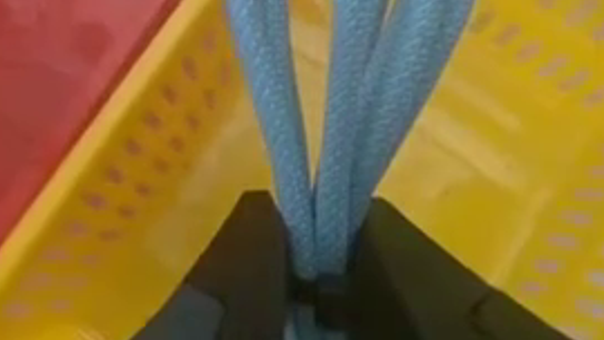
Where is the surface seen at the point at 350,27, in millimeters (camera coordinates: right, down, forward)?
(6, -18, 94)

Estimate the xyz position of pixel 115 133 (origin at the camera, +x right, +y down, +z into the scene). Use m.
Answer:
(-0.038, -0.008, 0.148)

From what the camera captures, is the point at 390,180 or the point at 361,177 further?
the point at 390,180

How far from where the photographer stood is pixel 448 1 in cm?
9.1

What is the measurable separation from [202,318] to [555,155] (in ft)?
0.527

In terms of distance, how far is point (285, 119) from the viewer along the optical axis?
0.096 meters

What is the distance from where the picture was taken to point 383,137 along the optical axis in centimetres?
9.6

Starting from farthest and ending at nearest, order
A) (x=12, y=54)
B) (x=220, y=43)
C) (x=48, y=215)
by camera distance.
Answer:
(x=12, y=54) > (x=220, y=43) > (x=48, y=215)

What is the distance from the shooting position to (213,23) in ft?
0.526

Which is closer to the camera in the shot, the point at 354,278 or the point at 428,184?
the point at 354,278

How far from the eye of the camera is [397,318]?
74 mm

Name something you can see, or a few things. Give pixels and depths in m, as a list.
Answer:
- yellow basket (522, 144): 0.207 m

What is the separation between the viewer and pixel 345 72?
3.76 inches

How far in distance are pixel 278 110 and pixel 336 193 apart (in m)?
0.013

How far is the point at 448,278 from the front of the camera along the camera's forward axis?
8.2 cm

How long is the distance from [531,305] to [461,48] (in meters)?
0.071

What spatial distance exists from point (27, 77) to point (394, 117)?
136 mm

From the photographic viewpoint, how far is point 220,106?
0.643ft
